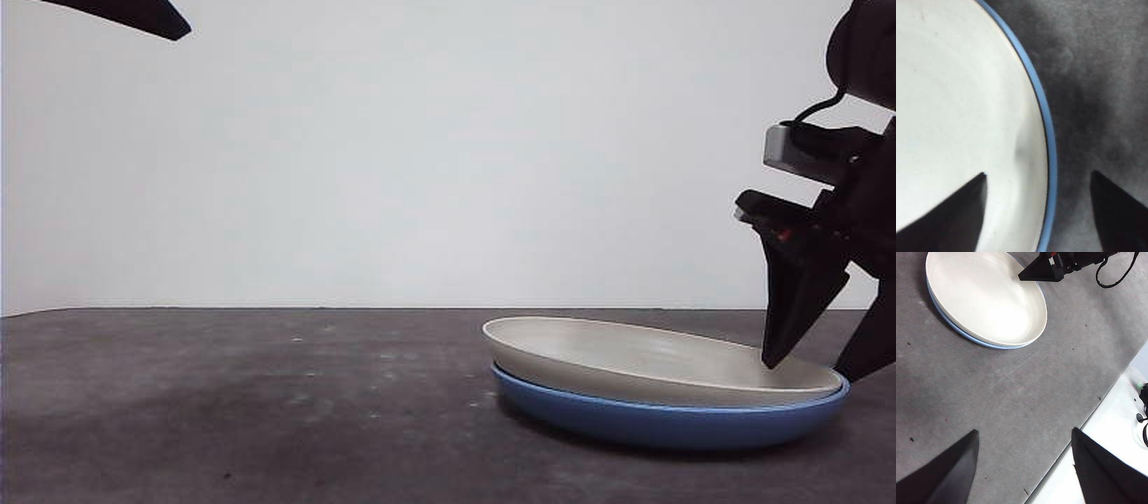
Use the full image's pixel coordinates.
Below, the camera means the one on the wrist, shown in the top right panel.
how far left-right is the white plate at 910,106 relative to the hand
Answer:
Should be 72 mm left.
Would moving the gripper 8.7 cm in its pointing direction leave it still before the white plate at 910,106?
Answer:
Nope
